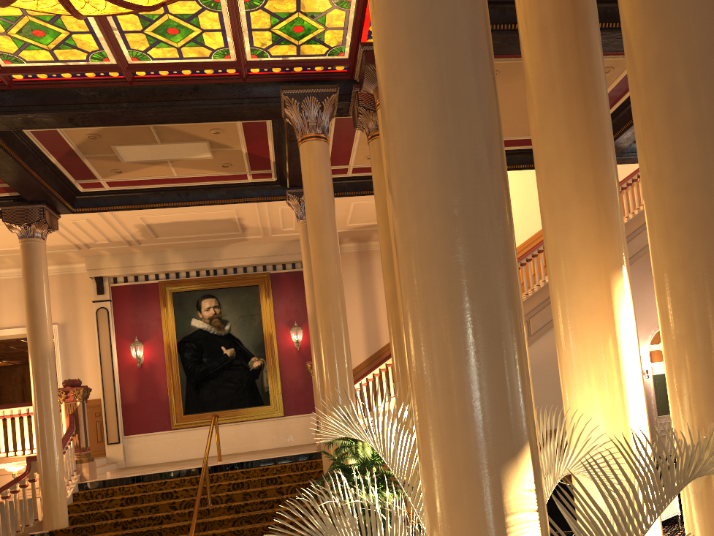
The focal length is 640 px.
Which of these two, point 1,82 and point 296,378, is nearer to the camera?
point 1,82

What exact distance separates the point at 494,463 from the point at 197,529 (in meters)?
8.82

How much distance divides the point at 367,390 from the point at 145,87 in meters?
9.38

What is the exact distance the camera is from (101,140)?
931cm

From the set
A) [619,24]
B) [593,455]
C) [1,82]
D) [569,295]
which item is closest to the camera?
[593,455]

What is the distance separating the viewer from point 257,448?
1460 cm

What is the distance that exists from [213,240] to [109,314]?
9.60ft

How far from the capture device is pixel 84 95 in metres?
7.88

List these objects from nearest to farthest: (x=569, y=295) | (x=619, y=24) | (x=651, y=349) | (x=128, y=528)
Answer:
(x=569, y=295) → (x=619, y=24) → (x=128, y=528) → (x=651, y=349)

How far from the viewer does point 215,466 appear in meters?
10.9

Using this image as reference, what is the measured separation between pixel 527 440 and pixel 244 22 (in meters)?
6.32

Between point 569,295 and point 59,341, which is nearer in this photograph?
point 569,295

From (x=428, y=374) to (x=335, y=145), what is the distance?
344 inches

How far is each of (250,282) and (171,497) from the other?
249 inches

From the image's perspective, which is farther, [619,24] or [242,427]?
[242,427]

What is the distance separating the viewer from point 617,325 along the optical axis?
2575 millimetres

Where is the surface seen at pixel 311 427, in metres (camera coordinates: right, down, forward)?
(-1.04, 3.76, 14.83)

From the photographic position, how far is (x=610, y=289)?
8.54 ft

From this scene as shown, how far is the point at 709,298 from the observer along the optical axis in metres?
1.79

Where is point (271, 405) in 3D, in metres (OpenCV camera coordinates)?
(-1.98, 3.23, 14.86)

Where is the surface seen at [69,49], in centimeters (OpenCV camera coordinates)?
(-295, -217, 723)

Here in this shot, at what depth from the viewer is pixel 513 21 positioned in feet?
23.2

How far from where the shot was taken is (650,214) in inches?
79.2
